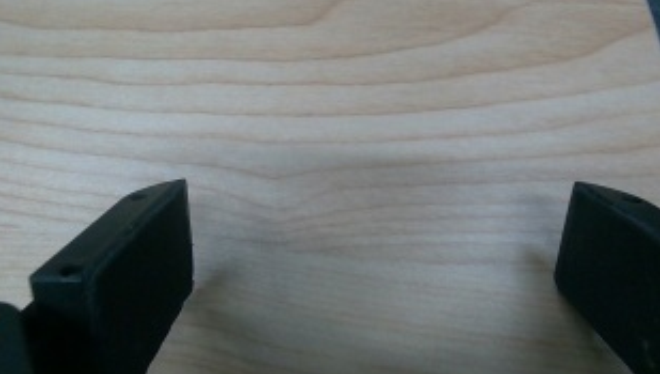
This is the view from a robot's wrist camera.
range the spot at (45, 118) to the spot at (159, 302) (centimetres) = 8.2
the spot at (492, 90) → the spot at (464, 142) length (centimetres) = 1.9
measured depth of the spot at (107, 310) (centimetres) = 6.2
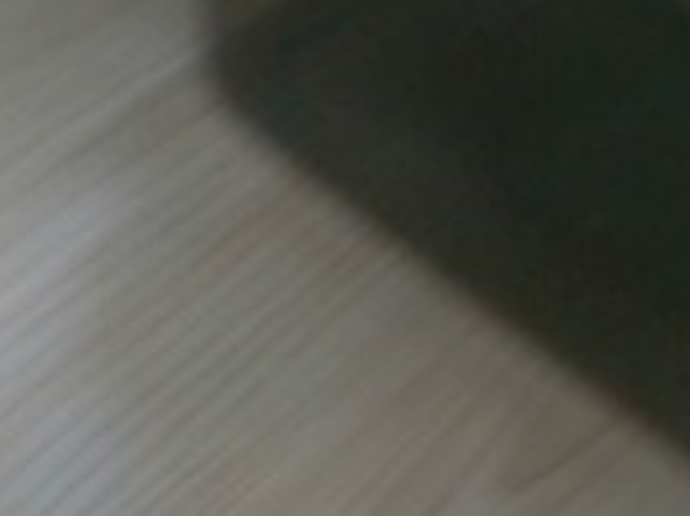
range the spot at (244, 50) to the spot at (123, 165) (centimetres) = 4.9
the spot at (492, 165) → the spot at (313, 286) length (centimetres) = 5.8
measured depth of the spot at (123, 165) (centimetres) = 26.0
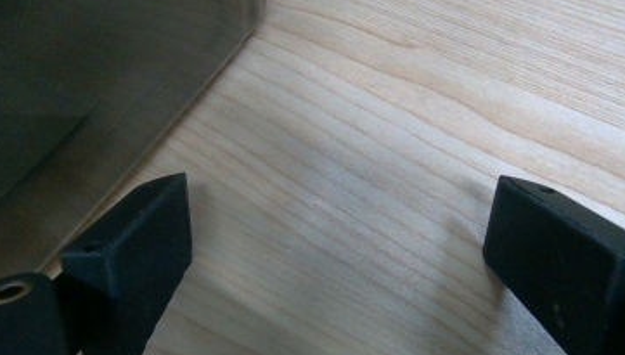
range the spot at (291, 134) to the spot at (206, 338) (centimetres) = 6.3
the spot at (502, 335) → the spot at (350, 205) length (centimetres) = 4.9
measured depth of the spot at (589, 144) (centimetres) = 12.0
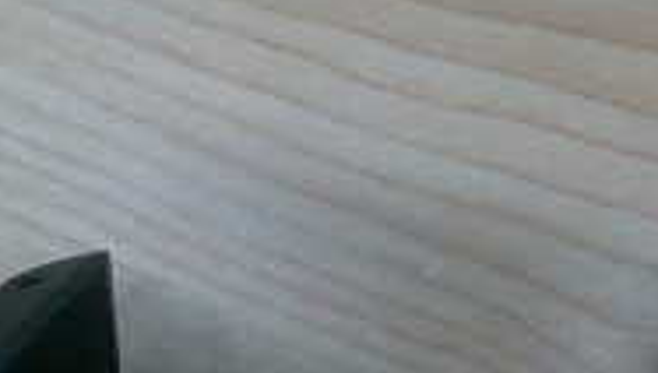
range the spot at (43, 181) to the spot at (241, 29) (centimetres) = 4.3
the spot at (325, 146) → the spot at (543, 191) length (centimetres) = 3.5
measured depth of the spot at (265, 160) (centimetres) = 12.2
